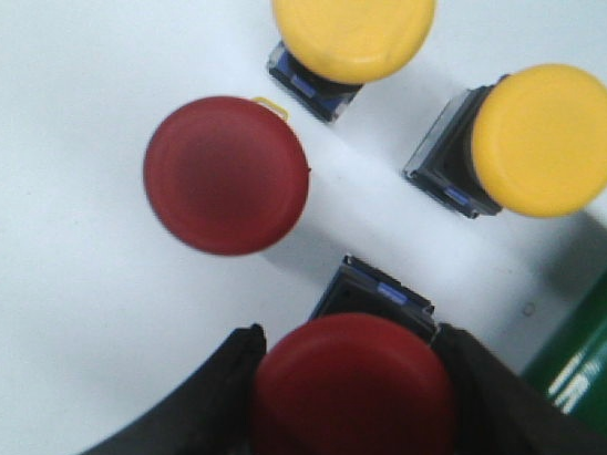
(1) Pushing it away from the image centre, which direction does the yellow button at [545, 146] go: left or right?
Solution: Right
(2) If a sheet slid horizontally across the camera's lens and covered the yellow button at [545, 146] before the red button at [226, 166], which side did it come in from, right or left?
Solution: Right
